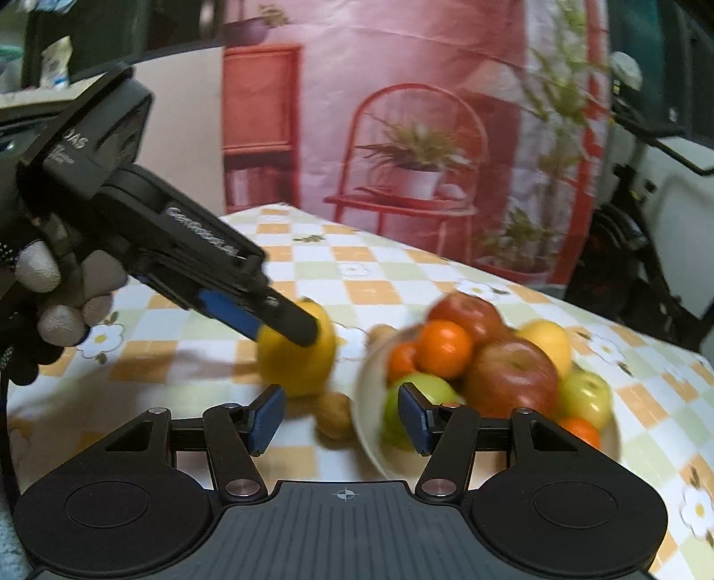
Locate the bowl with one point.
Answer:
(371,428)

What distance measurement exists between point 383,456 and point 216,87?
1.198 metres

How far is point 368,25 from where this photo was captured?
0.611m

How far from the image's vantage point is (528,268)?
103.5cm

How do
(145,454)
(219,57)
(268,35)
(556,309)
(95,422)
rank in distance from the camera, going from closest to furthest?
(145,454), (95,422), (556,309), (268,35), (219,57)

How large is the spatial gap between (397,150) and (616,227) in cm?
85.3

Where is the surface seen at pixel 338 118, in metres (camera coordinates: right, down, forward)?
(-0.009, -0.493, 0.750)

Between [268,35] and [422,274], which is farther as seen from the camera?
[268,35]

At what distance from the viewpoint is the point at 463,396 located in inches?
7.16

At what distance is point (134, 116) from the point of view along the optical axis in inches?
5.09

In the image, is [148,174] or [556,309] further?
[556,309]

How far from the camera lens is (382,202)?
2.907ft

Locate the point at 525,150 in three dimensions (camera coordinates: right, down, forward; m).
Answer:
(0.560, -0.493, 0.816)

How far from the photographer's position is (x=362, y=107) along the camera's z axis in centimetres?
73.8

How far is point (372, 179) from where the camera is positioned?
85.0cm

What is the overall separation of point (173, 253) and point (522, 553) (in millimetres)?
156

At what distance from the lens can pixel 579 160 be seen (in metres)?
0.824

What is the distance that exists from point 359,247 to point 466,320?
0.281m
